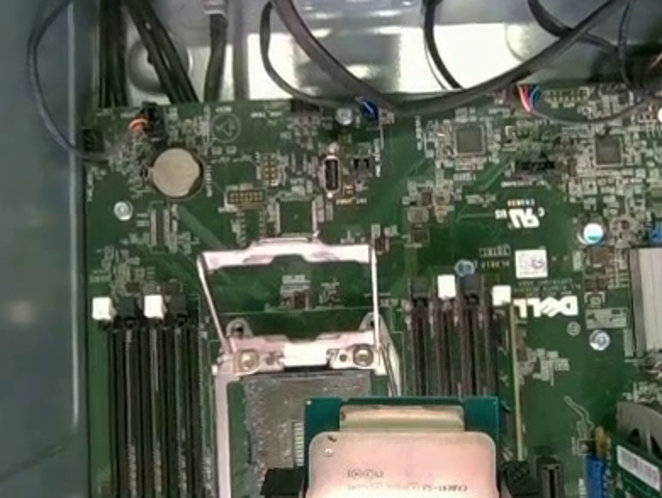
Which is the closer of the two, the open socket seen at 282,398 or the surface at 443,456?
the surface at 443,456
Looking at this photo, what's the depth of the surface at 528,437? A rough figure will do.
27 centimeters
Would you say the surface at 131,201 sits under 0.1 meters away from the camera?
nope
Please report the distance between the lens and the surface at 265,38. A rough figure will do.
30 centimeters
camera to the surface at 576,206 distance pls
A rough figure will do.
28 centimeters
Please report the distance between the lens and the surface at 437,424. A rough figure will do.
16 centimeters
